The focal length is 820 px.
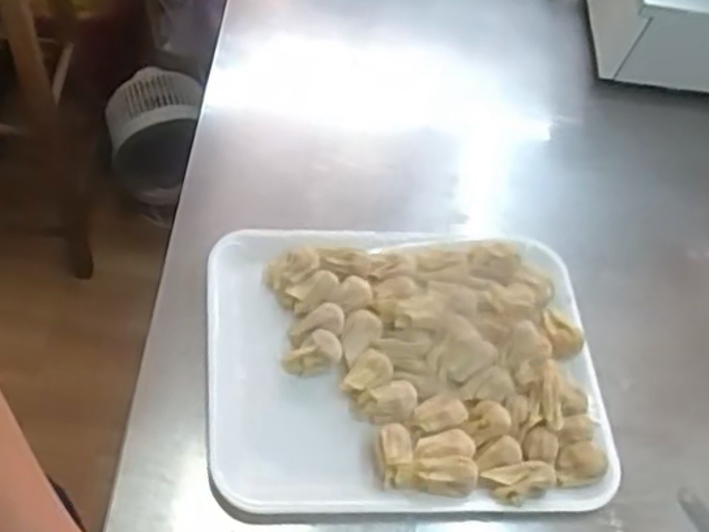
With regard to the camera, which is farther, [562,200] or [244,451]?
[562,200]

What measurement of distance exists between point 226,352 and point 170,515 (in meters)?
0.147

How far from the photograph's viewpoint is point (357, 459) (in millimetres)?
655

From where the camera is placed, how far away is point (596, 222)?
0.820 metres

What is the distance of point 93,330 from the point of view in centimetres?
158.2

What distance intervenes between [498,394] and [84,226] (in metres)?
1.119

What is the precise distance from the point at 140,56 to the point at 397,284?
1.042 metres

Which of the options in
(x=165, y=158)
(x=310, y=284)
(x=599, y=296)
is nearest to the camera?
(x=310, y=284)

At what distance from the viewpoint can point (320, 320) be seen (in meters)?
0.700

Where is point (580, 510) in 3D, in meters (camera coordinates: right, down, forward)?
(0.171, 0.189, 0.660)

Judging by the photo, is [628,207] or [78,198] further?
[78,198]

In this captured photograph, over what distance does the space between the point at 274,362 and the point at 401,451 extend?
128mm

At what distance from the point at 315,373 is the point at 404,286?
115mm

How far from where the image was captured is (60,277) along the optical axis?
5.226 feet

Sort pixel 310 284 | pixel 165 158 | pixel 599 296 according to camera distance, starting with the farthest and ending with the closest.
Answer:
pixel 165 158, pixel 599 296, pixel 310 284

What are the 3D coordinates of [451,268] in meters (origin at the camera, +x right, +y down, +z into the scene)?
(0.084, 0.003, 0.752)

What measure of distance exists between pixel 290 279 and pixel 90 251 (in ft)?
3.259

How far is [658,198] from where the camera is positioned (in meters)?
0.850

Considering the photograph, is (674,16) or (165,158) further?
(165,158)

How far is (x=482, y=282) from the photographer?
742 mm

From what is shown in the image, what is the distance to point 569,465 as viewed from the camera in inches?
26.67

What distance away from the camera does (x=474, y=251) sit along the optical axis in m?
0.765

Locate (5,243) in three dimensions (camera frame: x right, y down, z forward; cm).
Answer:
(-70.9, -4.6, 158.0)
